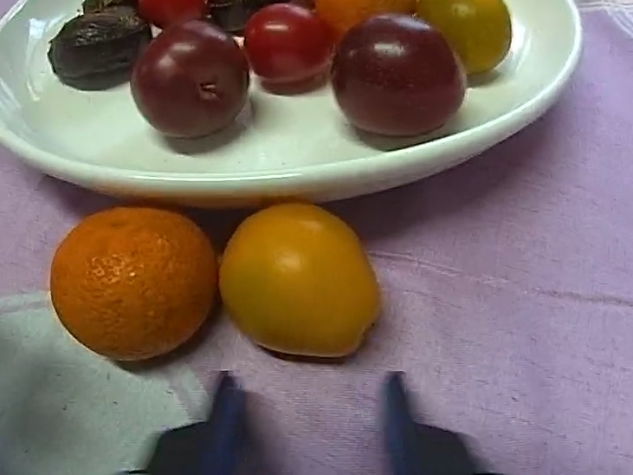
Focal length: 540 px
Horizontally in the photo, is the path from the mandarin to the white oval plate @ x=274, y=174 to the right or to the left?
Right
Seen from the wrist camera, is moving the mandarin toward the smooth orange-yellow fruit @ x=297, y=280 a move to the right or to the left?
Right
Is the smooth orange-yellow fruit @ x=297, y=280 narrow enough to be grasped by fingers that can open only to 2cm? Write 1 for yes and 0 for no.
0
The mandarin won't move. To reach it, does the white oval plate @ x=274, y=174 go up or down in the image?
Down
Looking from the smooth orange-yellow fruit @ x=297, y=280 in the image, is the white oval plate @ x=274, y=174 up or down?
Up
